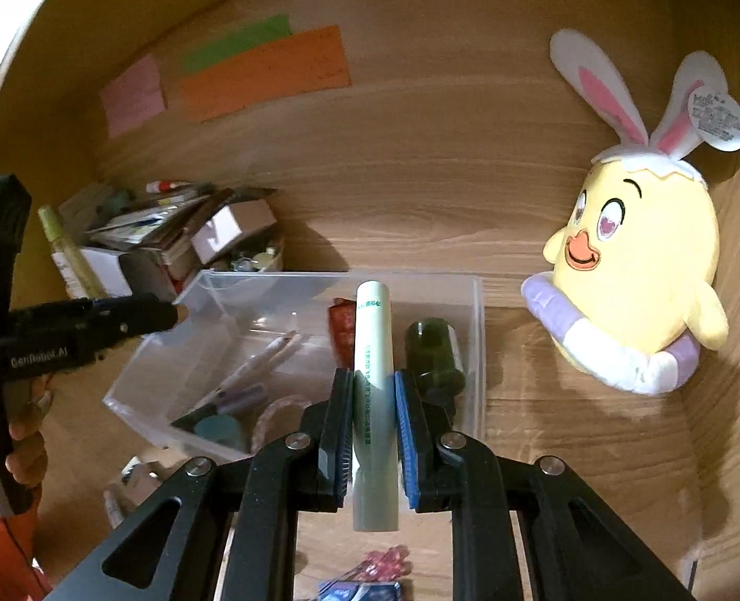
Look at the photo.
Input: How far away does point (x=215, y=274) sit from the point where this was shot?
Output: About 28.6 cm from the camera.
Input: point (x=355, y=370) vs point (x=471, y=444), which is further away
Output: Point (x=355, y=370) is further.
Input: Looking at this photo, is point (x=480, y=334) or point (x=200, y=393) farther from where the picture was taken?
Output: Probably point (x=200, y=393).
Input: Give me the range from the camera to point (x=499, y=326).
Output: I'd estimate 28.7 cm.
Input: What distance is there between point (x=499, y=326) and point (x=215, y=274)?
Output: approx 27.5 cm
Input: Is point (x=405, y=307) more distant from the camera than 10 cm? Answer yes or no.
Output: yes
